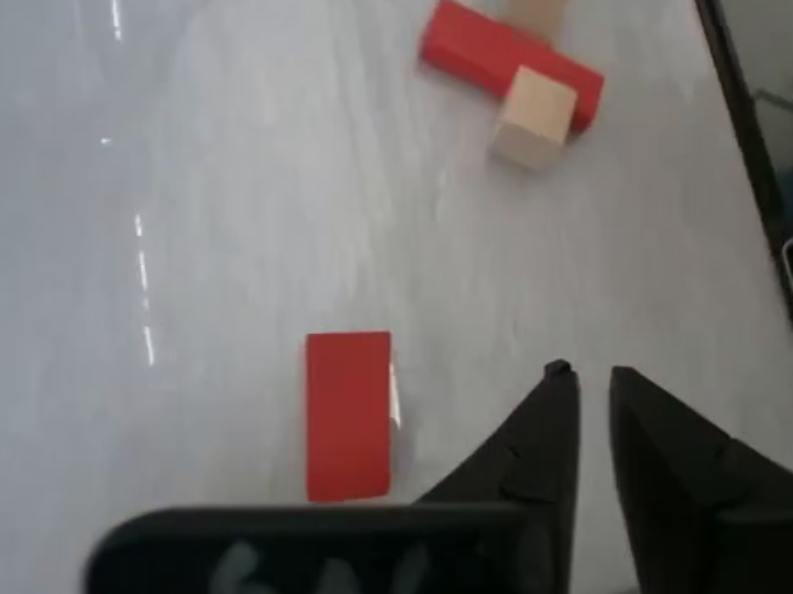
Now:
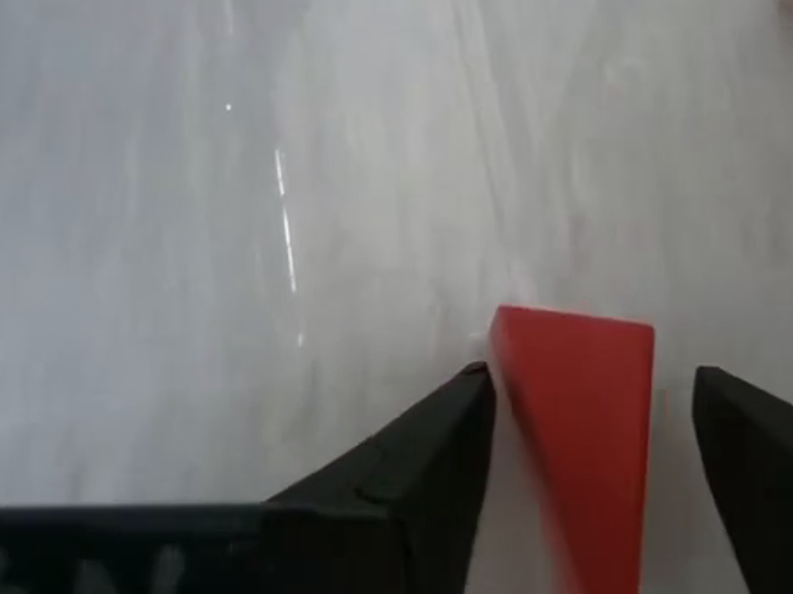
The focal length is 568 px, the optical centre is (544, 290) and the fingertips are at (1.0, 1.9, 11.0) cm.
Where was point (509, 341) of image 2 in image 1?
[314, 358]
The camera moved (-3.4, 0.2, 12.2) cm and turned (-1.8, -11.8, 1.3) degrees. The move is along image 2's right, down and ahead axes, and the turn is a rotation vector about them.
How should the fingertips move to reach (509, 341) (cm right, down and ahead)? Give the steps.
Same point in image 1: (314, 358)
Lens distortion: small
With the camera's turn undone = (314, 358) rotated by (1.8, 11.8, -1.3) degrees = (443, 340)
Disparity in x = 443 − 509 = -66 px
Pixels from centre = 443 − 544 = -101 px
Depth = (focal length × move right − pixels from centre × move ahead) / disparity = (568 × (-3.4) − (-101) × 12.2) / (-66) = (-1931.2 − (-1232.2)) / (-66) = -699 / (-66) = 10.6 cm
Right of the camera = (x − centre x) × depth / focal length = (509 − 544) × 10.6 / 568 = -0.7 cm
Down from the camera = (y − centre y) × depth / focal length = (341 − 290) × 10.6 / 568 = 1.0 cm
From the fingertips = (right, down, depth) − fingertips = (-0.7, 1.0, 10.6) − (1.0, 1.9, 11.0) = (-1.7, -0.9, -0.4) cm
Between the fingers? maybe
